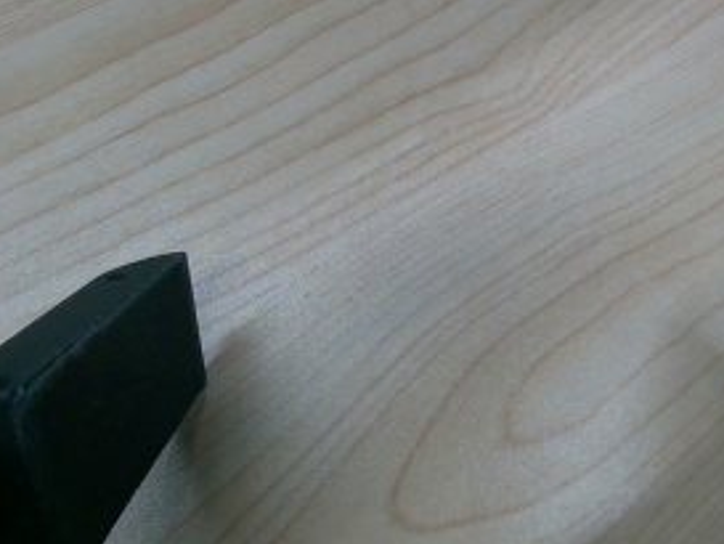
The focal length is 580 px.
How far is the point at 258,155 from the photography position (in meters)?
0.079

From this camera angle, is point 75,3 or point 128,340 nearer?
point 128,340

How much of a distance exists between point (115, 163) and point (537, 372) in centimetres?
6.0

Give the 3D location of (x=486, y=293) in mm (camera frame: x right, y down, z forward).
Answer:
(15, 3, 68)

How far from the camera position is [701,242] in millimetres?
69

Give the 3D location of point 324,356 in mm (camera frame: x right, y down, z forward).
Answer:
(-4, 10, 67)

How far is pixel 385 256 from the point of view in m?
0.071

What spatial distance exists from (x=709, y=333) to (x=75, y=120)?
8.7 cm

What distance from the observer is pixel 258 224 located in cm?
7.4

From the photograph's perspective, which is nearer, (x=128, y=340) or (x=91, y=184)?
(x=128, y=340)

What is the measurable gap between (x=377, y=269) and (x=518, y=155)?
0.025m

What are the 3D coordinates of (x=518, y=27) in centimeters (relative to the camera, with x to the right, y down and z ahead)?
(2.4, -3.7, 8.6)

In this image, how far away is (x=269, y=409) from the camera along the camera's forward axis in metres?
0.065

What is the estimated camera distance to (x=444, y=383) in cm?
6.4

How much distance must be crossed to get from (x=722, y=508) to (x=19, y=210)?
9.0 cm

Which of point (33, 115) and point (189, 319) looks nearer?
point (189, 319)

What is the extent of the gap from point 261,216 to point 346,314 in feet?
0.057

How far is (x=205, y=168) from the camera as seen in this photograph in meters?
0.078

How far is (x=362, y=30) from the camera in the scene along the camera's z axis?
8.7 centimetres

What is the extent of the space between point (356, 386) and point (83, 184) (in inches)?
1.76

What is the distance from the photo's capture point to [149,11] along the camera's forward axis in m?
0.091
